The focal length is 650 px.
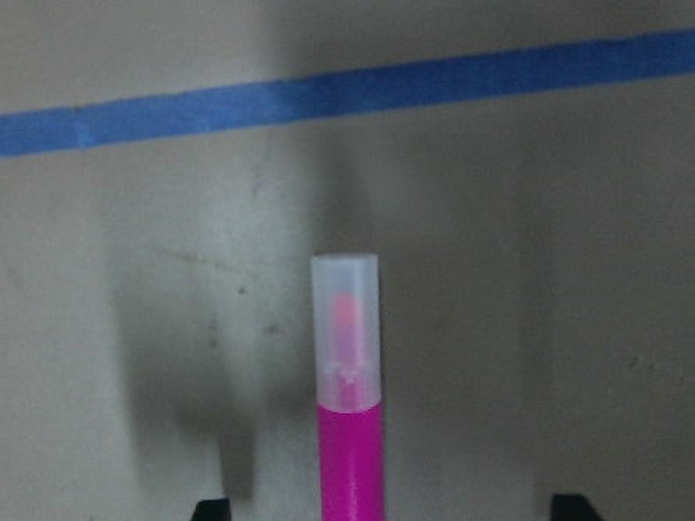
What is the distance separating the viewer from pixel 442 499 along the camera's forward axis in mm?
165

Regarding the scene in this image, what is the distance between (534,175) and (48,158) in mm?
115

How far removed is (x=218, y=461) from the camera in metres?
0.164

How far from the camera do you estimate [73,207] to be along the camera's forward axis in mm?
156

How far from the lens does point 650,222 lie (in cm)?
15.6

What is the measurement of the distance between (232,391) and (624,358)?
9.7cm

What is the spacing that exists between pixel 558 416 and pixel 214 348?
0.286 ft

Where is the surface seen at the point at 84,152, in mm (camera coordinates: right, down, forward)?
(-62, -26, 155)

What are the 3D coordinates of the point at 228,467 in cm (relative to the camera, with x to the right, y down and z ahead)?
(-3.1, 5.3, 16.4)

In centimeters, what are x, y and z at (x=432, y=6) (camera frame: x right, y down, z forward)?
(1.9, -5.8, 15.1)

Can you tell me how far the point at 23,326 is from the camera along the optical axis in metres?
0.160

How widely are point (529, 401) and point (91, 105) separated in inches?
5.01

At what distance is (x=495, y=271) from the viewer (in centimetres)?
15.7

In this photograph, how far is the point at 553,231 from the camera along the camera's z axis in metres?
0.156

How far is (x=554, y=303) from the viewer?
15.7cm

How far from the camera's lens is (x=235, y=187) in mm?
156

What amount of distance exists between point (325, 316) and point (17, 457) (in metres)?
0.088
